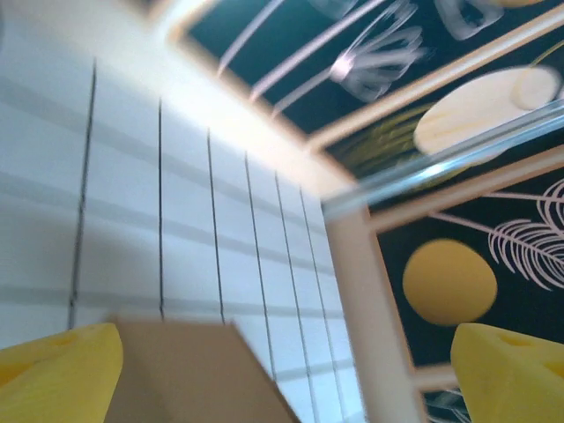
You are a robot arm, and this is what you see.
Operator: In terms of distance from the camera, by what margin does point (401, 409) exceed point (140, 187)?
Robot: 0.27 m
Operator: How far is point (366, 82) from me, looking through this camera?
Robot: 0.55 m
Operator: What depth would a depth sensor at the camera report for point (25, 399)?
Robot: 0.06 m
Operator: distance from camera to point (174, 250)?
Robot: 0.45 m
